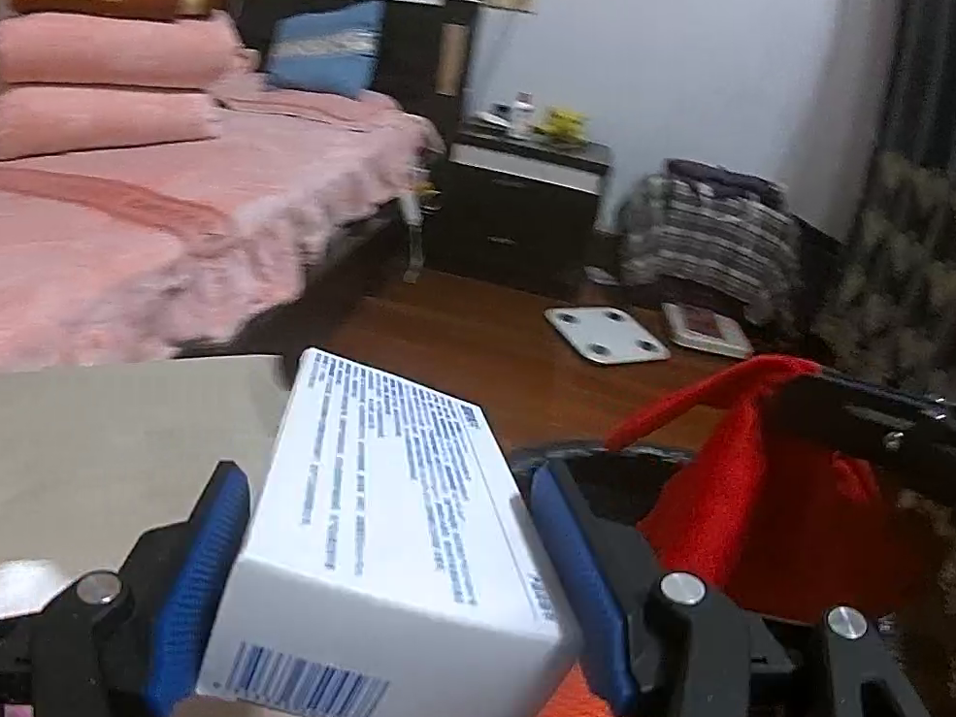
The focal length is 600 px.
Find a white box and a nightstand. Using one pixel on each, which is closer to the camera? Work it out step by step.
White box: pixel (389, 597), depth: about 7.7 cm
Nightstand: pixel (513, 219), depth: about 181.2 cm
Depths: 7.7 < 181.2
Answer: white box
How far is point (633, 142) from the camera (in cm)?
191.8
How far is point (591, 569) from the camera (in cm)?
8.0
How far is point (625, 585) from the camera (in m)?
0.076
